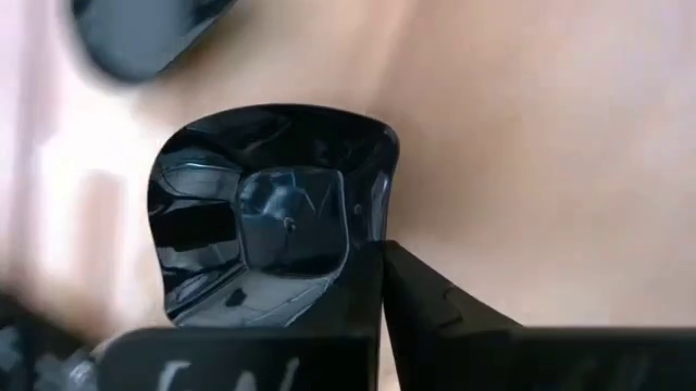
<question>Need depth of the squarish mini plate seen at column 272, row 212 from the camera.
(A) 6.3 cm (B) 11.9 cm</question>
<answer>B</answer>
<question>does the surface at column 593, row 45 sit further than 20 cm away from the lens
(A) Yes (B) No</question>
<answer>B</answer>
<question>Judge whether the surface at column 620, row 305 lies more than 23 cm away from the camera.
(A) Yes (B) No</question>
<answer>B</answer>
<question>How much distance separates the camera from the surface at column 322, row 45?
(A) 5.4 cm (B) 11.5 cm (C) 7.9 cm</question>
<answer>B</answer>
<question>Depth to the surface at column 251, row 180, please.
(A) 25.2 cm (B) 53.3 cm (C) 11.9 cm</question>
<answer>C</answer>
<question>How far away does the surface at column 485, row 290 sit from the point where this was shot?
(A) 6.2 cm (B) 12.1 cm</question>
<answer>B</answer>
